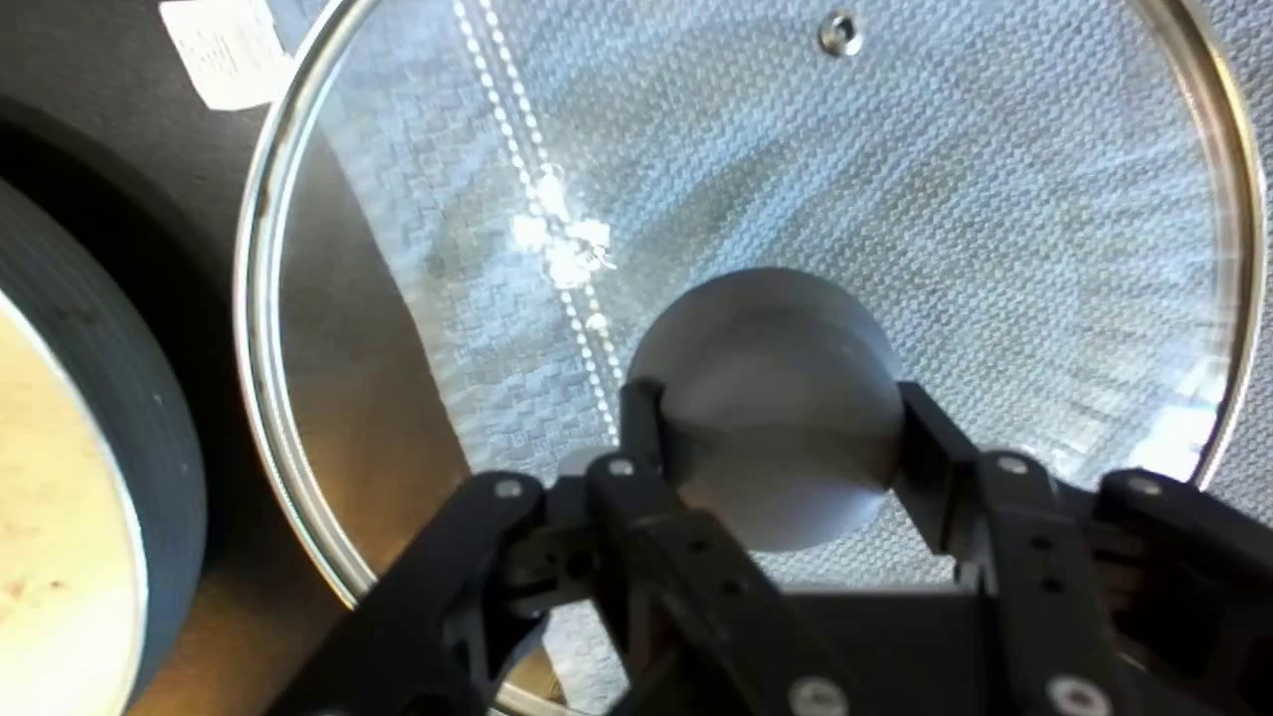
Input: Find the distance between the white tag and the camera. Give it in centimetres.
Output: The distance between the lens and the white tag is 23.6 cm.
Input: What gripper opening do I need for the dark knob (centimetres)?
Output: Width-wise, the dark knob comes in at 5.3 cm.
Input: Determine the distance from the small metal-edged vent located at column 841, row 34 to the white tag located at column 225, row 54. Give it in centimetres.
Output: The small metal-edged vent and the white tag are 20.1 cm apart.
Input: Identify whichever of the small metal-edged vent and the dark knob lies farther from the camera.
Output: Checking the small metal-edged vent against the dark knob, the farther from the camera turns out to be the small metal-edged vent.
